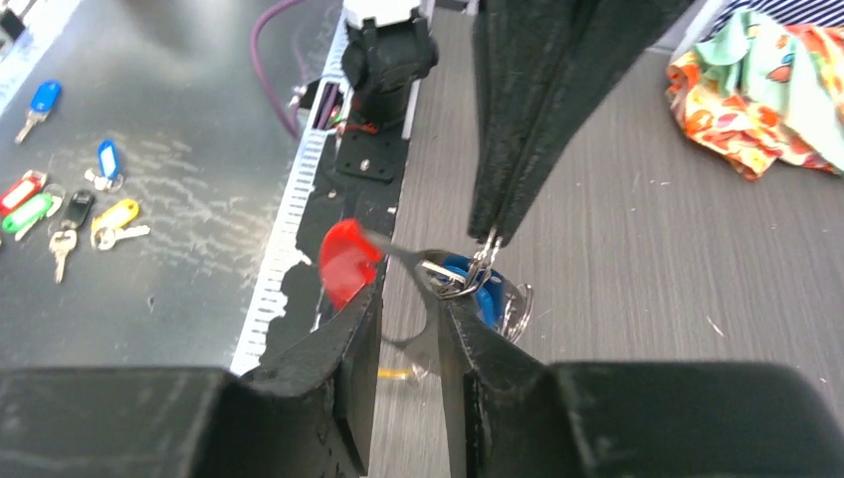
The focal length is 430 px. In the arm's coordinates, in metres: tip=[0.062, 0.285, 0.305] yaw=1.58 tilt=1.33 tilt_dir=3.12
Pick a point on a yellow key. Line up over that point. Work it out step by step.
Yellow key: pixel (121, 213)
Where the gripper would land: (372, 396)
Offset right in the picture ≈ -0.270 m
Offset up in the picture ≈ 0.176 m
Picture right, in the arm's axes = (cos(yaw), sin(yaw)) = (cos(1.58), sin(1.58)) = (-0.009, 1.000)
Picture up, in the arm's axes = (-sin(yaw), cos(yaw)) = (-1.000, -0.009)
Move = offset right × picture right + offset up × picture up = -0.270 × (-0.009, 1.000) + 0.176 × (-1.000, -0.009) = (-0.174, -0.272) m
New position = tip + move = (0.062, 0.285) + (-0.174, -0.272) = (-0.112, 0.013) m
Length of the move = √((-0.174)² + (-0.272)²) = 0.323 m
Lined up before the move (within 0.02 m)? 0.323 ≥ 0.02, so no
